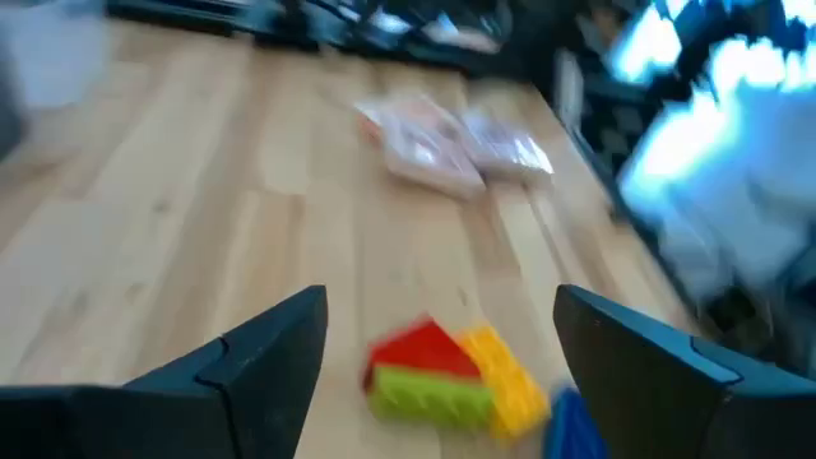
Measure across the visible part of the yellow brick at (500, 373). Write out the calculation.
Real span ≈ 6.3 cm
Edge pixels: (479, 326), (526, 431)
Apparent span = √((526 − 479)² + (431 − 326)²) = 115 px
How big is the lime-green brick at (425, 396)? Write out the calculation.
Real span ≈ 6.5 cm
Edge pixels: (372, 388), (492, 407)
Apparent span = √((492 − 372)² + (407 − 388)²) = 121 px
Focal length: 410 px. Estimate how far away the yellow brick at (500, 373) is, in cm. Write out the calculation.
Depth = focal length × real span ÷ apparent span = 410 × 6.3 ÷ 115 = 22.5 cm
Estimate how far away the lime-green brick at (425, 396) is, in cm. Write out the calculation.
Depth = focal length × real span ÷ apparent span = 410 × 6.5 ÷ 121 = 22.0 cm
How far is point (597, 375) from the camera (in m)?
0.088
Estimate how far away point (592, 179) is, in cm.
47.0
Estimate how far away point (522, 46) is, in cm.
59.3
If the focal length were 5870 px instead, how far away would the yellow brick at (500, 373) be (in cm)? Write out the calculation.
Depth = focal length × real span ÷ apparent span = 5870 × 6.3 ÷ 115 = 321.6 cm
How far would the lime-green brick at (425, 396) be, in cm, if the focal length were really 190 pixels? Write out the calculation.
Depth = focal length × real span ÷ apparent span = 190 × 6.5 ÷ 121 = 10.2 cm
